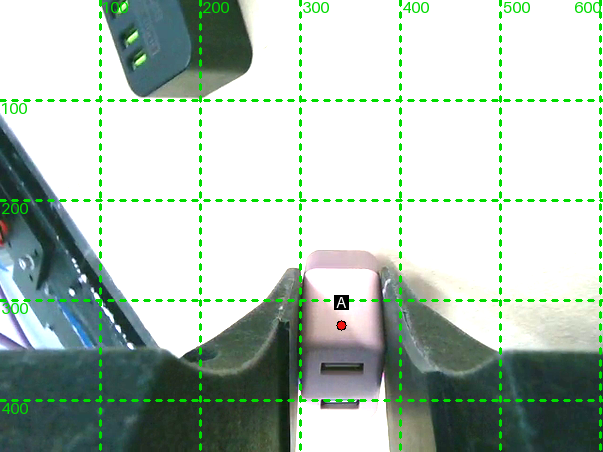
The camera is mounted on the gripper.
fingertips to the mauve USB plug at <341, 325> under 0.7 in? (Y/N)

N

